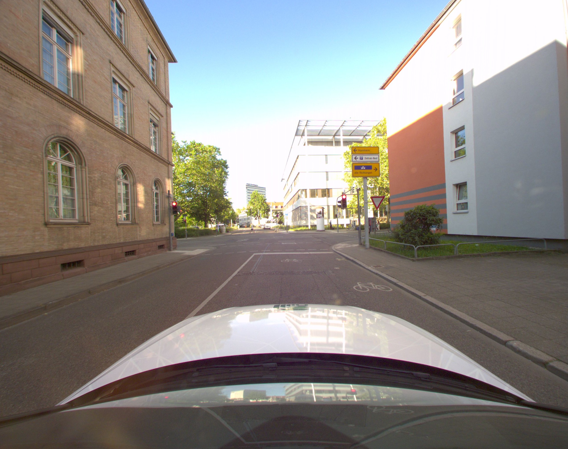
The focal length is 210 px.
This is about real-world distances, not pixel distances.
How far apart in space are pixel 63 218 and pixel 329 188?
4472 cm

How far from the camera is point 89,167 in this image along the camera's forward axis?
8.04 meters

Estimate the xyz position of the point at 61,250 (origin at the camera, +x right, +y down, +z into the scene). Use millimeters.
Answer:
(-7240, 841, 6787)

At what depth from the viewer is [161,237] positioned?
13.3 metres

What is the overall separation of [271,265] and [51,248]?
6.84 m

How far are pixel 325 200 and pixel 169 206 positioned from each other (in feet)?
123

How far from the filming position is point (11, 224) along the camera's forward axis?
18.1ft

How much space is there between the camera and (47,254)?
6308 mm

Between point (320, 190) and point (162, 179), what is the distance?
37554mm

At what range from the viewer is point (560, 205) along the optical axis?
23.8ft

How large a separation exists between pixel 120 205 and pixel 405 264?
1240 cm

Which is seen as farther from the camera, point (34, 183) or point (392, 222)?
point (392, 222)

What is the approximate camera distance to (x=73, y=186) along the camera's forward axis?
25.1 feet

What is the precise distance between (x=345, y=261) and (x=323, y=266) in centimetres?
138

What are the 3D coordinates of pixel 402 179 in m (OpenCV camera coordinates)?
(8.36, -3.13, 15.58)

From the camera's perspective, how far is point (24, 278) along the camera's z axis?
5.67 metres

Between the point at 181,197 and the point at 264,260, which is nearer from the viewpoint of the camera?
the point at 264,260

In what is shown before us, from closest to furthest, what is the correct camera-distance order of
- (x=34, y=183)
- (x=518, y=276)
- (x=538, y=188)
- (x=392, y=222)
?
(x=518, y=276), (x=34, y=183), (x=538, y=188), (x=392, y=222)

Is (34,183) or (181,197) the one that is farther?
(181,197)

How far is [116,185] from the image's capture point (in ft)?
30.9

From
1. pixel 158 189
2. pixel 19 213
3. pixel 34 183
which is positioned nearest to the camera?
pixel 19 213

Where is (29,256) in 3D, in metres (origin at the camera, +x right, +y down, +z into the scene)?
(-7.14, 0.91, 5.87)

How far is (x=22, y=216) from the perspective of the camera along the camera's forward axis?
574 centimetres
